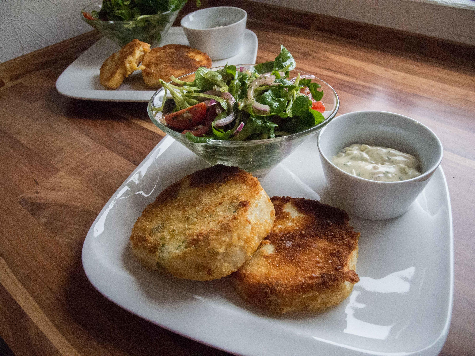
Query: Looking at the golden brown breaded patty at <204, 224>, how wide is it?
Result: About 3.7 in
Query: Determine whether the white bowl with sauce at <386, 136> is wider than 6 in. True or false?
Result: False
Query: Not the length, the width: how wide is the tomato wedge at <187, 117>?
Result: About 0.6 in
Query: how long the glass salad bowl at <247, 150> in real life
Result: About 5.1 in
